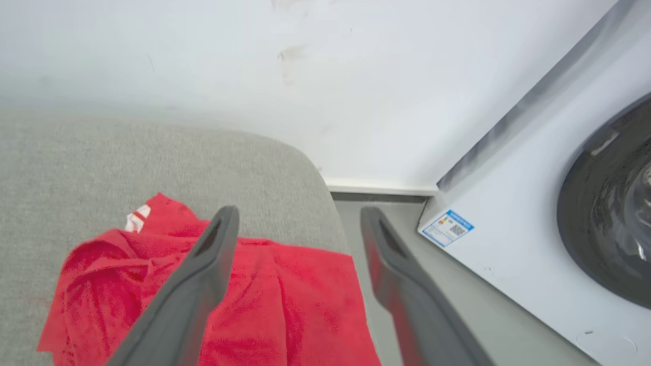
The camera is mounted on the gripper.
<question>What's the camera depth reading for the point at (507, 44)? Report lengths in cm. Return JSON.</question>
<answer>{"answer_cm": 55.0}</answer>
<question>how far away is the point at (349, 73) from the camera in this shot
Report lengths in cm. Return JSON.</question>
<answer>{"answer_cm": 52.2}</answer>
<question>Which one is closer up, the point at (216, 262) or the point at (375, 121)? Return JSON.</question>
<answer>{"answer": "point at (216, 262)"}</answer>
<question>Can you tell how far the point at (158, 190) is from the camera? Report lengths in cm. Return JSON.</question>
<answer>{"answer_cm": 25.3}</answer>
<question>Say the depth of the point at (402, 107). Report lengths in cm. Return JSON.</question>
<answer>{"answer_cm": 60.8}</answer>
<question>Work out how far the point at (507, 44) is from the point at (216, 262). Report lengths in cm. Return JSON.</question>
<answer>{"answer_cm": 63.0}</answer>
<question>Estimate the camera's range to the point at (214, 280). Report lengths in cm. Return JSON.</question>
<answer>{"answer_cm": 7.9}</answer>
